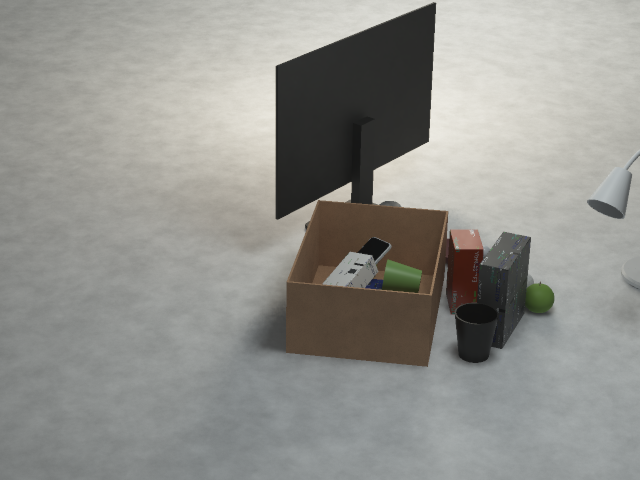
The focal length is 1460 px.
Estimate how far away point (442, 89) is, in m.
4.46
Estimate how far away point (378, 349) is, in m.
3.03
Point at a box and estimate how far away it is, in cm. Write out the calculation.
Pixel: (353, 271)
Endpoints: (340, 263), (365, 285)
Apparent span = sqrt((365 - 340)^2 + (285 - 263)^2) = 33 px
Physical span: about 7.4 cm
Depth = focal length * physical span / apparent span = 1460 * 7.4 / 33 = 327.4 cm
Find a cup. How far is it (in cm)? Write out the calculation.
Pixel: (401, 278)
Endpoints: (384, 274), (419, 281)
Apparent span = sqrt((419 - 384)^2 + (281 - 274)^2) = 36 px
Physical span: about 7.7 cm
Depth = focal length * physical span / apparent span = 1460 * 7.7 / 36 = 312.3 cm
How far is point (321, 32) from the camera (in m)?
4.92
